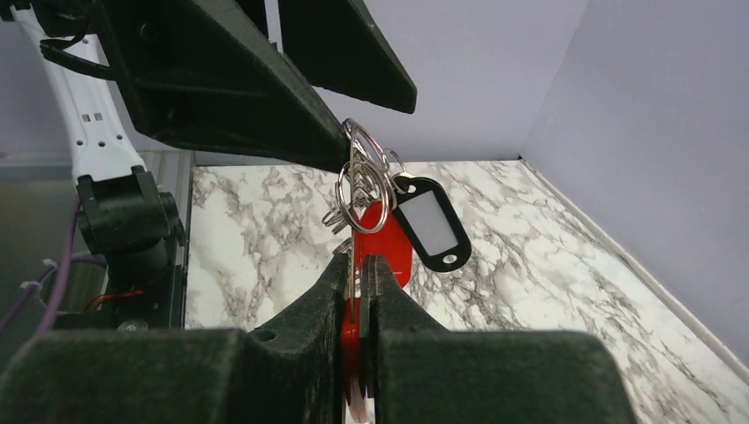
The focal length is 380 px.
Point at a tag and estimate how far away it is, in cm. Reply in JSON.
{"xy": [427, 218], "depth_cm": 14.8}
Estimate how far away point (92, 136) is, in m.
0.377
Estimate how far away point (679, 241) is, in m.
0.618
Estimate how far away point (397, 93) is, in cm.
17.0
